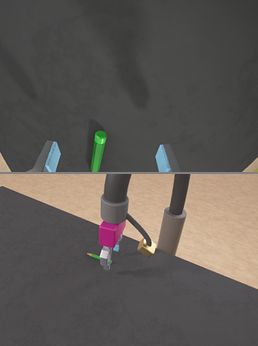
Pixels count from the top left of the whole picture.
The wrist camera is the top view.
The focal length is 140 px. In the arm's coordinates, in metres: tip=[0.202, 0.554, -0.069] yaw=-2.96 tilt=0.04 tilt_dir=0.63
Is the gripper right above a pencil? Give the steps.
Pencil: pixel (98, 150)
Where the gripper would land: (109, 128)
Error right in the image ≈ -0.010 m
Error up in the image ≈ -0.022 m
Image right, in the arm's axes = (cos(yaw), sin(yaw)) = (cos(-2.96), sin(-2.96)) = (-0.984, -0.181)
Image up, in the arm's axes = (-sin(yaw), cos(yaw)) = (0.181, -0.984)
Move = error right × image right + error up × image up = -0.010 × (-0.984, -0.181) + (-0.022) × (0.181, -0.984) = (0.006, 0.023) m
Target = tip + move = (0.202, 0.554) + (0.006, 0.023) = (0.208, 0.577) m
Length of the move = √(0.006² + 0.023²) = 0.024 m
Lined up (within 0.02 m)? 0.024 ≥ 0.02, so no
